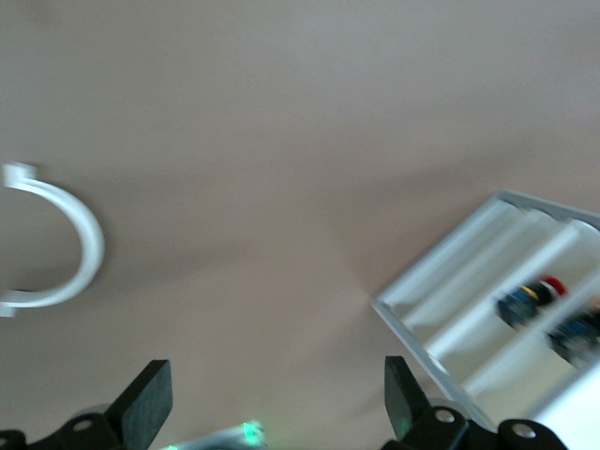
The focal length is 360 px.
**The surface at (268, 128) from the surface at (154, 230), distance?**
20.2 centimetres

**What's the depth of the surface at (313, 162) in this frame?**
50.0 centimetres

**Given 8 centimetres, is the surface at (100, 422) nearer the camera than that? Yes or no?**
no

